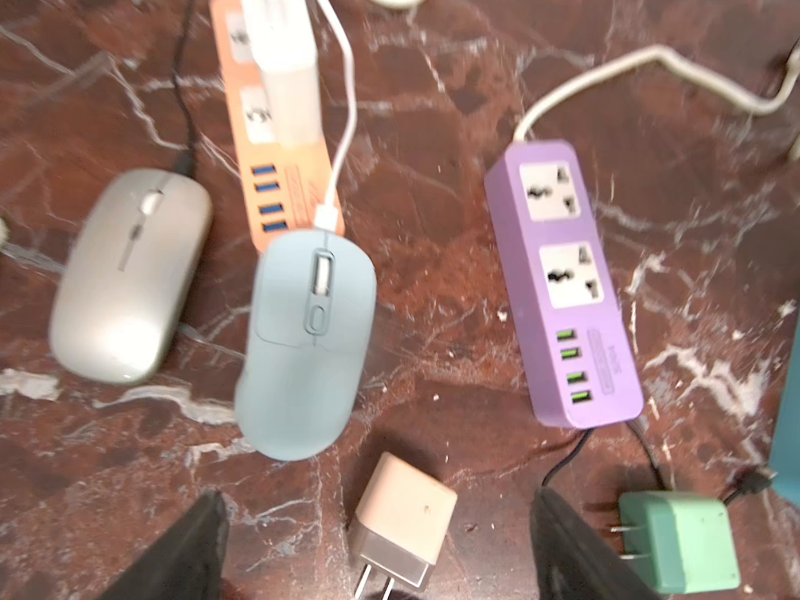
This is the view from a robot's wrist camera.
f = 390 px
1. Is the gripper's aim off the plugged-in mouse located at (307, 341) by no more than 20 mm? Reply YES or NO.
NO.
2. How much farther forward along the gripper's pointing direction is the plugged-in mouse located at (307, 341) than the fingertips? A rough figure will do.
Ignoring sideways offset, the plugged-in mouse located at (307, 341) is ahead of the fingertips along the gripper's axis by 82 mm.
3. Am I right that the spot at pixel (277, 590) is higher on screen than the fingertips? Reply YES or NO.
NO.
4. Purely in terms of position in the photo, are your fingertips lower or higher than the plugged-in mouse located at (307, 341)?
In the photo, the fingertips appear lower than the plugged-in mouse located at (307, 341).
